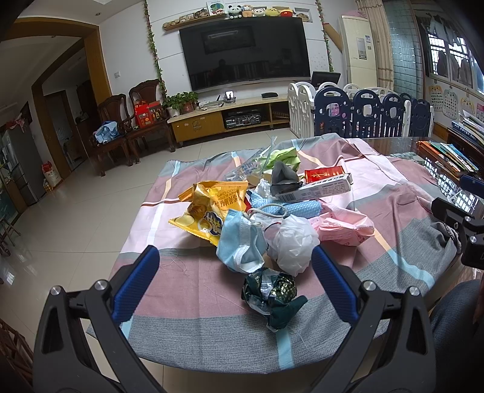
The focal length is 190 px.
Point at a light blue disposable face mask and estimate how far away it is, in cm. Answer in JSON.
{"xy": [240, 242], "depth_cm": 21.9}
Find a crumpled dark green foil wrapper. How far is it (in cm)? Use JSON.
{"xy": [272, 295], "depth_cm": 16.6}
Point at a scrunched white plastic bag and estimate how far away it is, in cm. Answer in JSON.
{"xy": [292, 242], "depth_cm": 20.1}
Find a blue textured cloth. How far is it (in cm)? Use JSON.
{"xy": [298, 209], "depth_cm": 26.6}
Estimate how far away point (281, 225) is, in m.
0.21
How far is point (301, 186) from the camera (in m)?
0.29
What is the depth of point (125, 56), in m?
1.82
